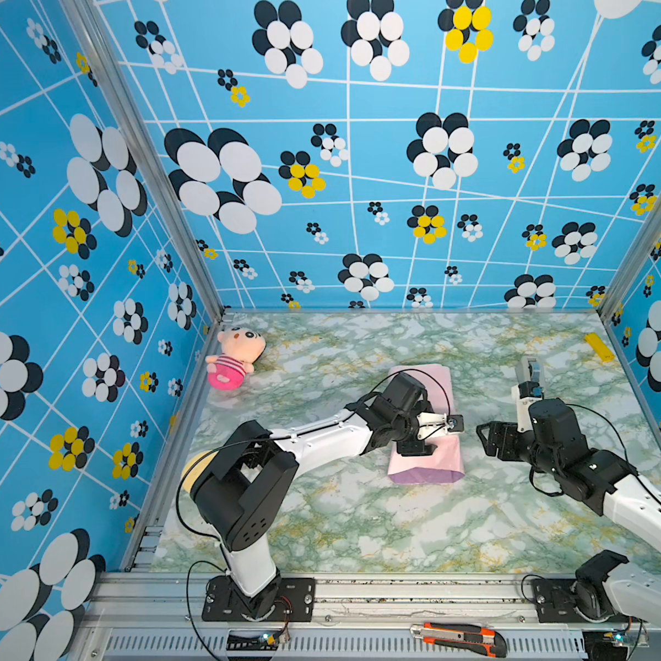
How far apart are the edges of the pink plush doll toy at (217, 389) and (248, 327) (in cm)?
17.5
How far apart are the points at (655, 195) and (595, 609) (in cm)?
90.6
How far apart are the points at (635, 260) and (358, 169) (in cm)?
76.6
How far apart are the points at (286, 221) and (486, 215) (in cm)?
51.5
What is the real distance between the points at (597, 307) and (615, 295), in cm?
7.1
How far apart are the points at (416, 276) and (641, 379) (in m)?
0.677
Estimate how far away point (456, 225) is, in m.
1.059
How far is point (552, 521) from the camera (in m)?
0.844
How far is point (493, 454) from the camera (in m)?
0.753
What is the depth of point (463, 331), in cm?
118.3
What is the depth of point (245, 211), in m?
1.015
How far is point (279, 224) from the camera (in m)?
1.046
